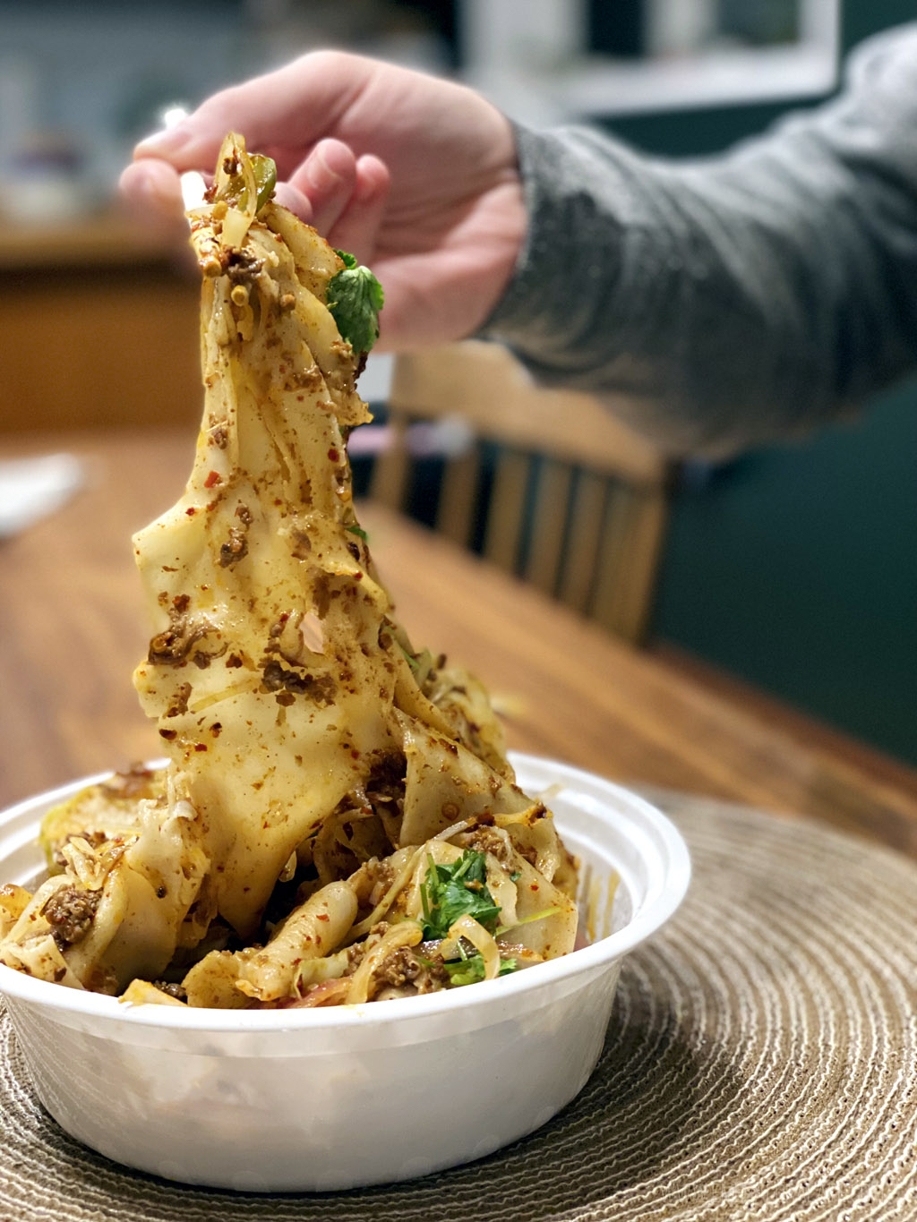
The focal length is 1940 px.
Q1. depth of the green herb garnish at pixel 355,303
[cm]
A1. 53.2

